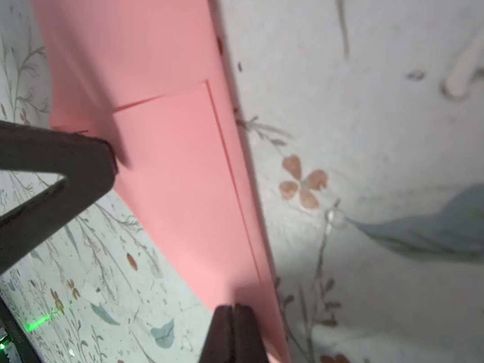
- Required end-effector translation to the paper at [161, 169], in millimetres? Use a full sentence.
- In the end effector's own frame, reaching the paper at [161, 169] takes a move of 23 mm to the left, 38 mm up and 26 mm forward.
